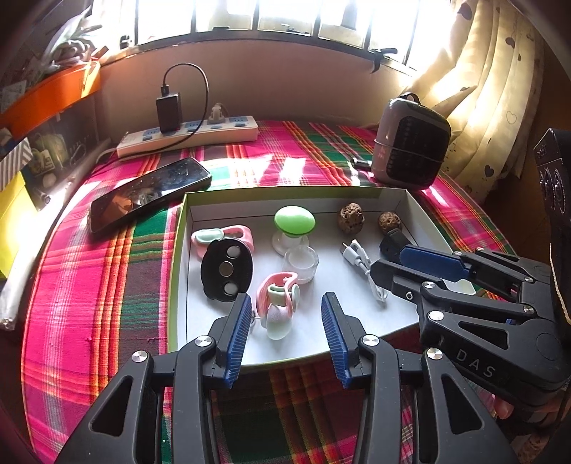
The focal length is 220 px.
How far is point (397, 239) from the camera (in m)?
0.182
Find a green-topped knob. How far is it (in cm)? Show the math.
Position in the image: (294, 221)
Opposite edges: (274, 221), (315, 221)
Size in pixels = 315 - 274 = 41 px
Real size ≈ 3.3 cm
Depth = focal length × real size / size in pixels = 220 × 3.3 / 41 = 17.7 cm
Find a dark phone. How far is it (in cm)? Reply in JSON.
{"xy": [157, 187], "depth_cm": 22.1}
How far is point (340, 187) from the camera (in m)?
0.210
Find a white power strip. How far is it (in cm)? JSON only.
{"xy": [236, 129], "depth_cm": 32.3}
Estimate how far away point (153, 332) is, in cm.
13.0
